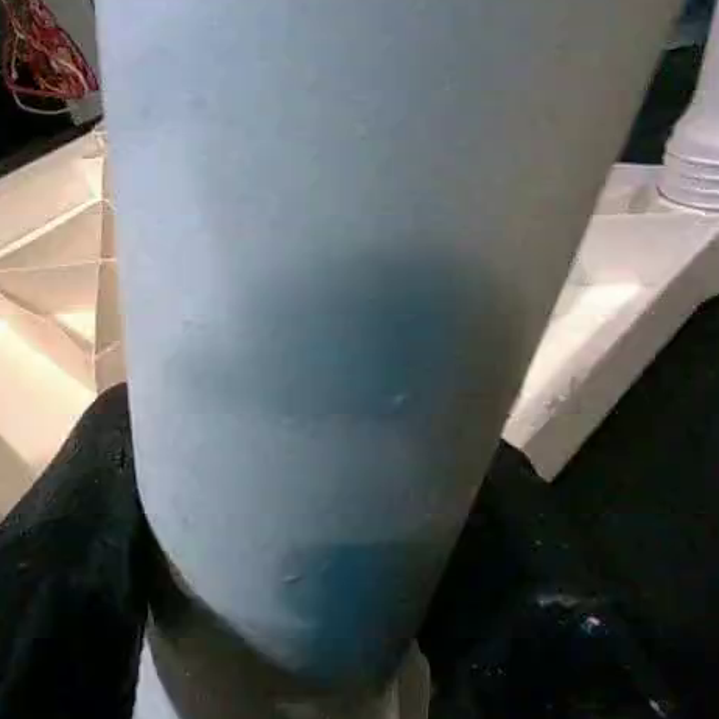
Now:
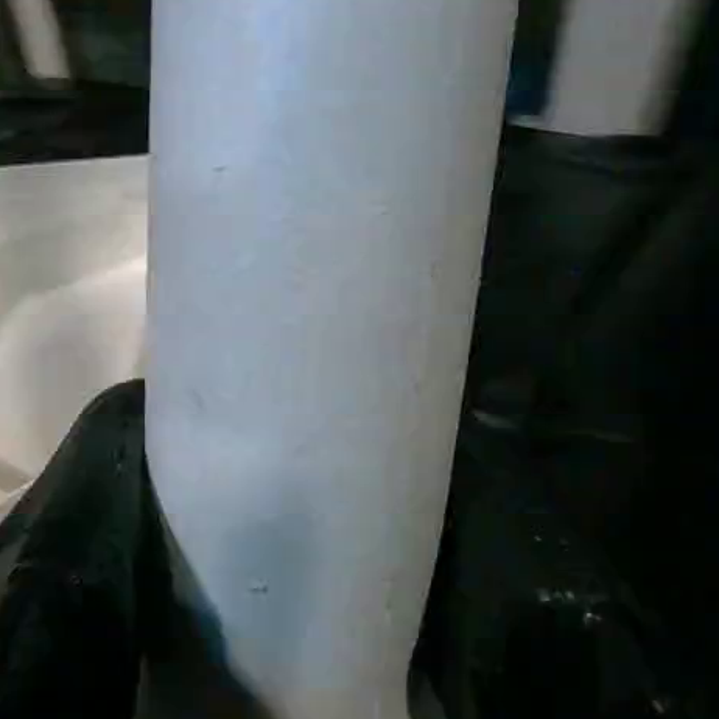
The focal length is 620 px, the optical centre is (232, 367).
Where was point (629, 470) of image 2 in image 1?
out of view
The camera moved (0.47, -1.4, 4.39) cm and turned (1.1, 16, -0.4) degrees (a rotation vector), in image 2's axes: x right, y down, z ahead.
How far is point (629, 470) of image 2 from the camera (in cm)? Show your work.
Same point in image 1: out of view, so can't triangulate
Depth: about 23.1 cm
